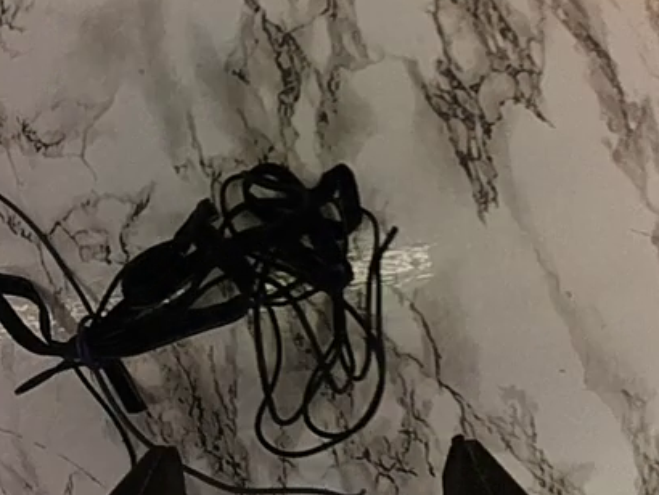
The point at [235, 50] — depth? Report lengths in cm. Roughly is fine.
21 centimeters
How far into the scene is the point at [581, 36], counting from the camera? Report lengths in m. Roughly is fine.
0.24 meters
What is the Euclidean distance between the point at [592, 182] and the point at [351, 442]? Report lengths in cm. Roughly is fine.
16 centimeters
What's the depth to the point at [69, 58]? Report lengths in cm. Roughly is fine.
19 centimeters
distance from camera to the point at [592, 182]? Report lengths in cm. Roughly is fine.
24 centimeters
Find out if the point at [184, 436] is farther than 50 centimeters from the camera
no
